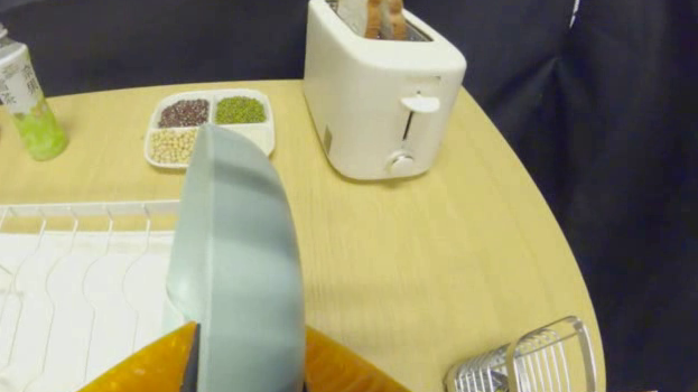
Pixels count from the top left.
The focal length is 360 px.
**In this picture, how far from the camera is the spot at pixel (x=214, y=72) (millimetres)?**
Around 562 mm.

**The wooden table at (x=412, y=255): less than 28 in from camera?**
Yes.

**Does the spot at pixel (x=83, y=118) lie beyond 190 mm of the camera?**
Yes.

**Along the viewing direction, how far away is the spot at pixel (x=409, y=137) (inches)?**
Around 13.7 in.

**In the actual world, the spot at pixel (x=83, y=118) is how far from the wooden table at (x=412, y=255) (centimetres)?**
Around 50.6 cm.

